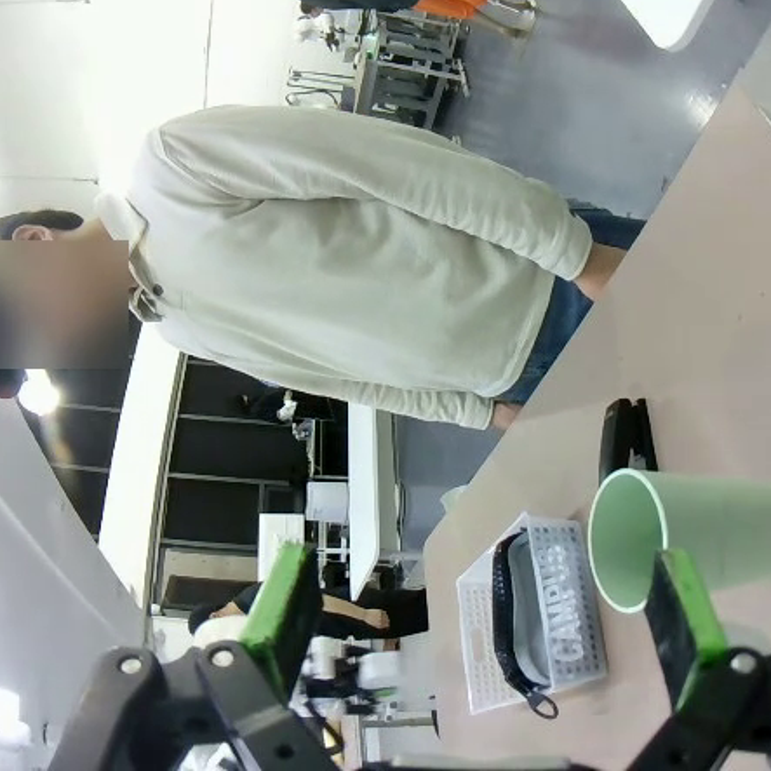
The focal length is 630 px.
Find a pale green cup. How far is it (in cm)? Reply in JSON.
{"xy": [707, 536], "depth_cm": 33.1}
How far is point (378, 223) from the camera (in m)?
0.82
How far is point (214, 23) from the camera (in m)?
3.94
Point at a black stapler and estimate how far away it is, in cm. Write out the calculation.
Pixel: (629, 441)
Opposite edges: (601, 442), (651, 433)
Apparent span = sqrt((651 - 601)^2 + (442 - 433)^2) = 51 px
Physical span: about 5.1 cm
Depth = focal length * physical span / apparent span = 630 * 5.1 / 51 = 63.0 cm
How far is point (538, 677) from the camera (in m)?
0.61
